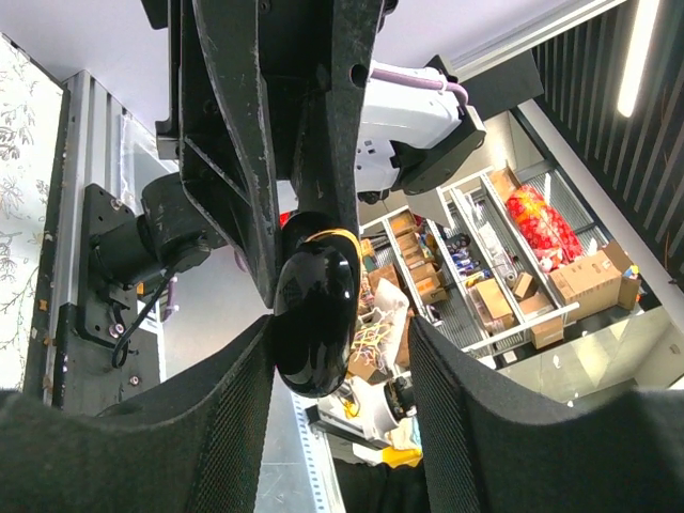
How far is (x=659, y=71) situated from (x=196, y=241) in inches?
138.73

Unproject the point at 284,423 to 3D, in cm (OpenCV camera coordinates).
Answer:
(-9.2, 26.8, 73.4)

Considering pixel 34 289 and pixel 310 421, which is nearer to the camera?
pixel 34 289

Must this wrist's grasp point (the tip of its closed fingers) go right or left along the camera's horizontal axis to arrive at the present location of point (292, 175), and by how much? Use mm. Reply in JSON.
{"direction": "left", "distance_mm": 23}

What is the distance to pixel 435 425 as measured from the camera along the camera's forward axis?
10.1cm

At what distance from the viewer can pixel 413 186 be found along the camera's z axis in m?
0.504

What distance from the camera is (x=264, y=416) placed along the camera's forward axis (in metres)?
0.123

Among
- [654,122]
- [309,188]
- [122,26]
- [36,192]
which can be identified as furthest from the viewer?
[654,122]

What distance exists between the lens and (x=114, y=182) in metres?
0.590

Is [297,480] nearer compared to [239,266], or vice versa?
[297,480]

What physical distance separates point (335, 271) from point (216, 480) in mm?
66

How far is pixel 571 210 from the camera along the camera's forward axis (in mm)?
4249

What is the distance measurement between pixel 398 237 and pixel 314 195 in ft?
14.025

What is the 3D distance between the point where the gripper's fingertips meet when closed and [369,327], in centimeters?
324.7

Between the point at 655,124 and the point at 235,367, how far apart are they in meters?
3.961

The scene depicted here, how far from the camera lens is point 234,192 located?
0.594 ft

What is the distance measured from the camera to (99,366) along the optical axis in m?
0.432

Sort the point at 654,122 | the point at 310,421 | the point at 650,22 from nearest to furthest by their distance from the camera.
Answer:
the point at 310,421
the point at 650,22
the point at 654,122

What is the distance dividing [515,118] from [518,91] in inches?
160.37

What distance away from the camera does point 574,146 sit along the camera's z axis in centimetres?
433.6

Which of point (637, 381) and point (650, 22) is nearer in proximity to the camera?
point (650, 22)

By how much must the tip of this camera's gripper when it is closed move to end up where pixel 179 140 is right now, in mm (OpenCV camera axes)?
(-67, -68, 40)

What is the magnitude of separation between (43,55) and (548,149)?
4.504 m

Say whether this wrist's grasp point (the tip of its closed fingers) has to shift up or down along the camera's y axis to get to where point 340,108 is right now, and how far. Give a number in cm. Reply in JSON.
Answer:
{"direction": "up", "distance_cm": 7.4}

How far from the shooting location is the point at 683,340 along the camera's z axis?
3957 millimetres

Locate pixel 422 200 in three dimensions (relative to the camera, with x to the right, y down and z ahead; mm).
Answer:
(204, -141, 1161)

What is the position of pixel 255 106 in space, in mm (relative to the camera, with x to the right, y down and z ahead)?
(-29, -50, 154)
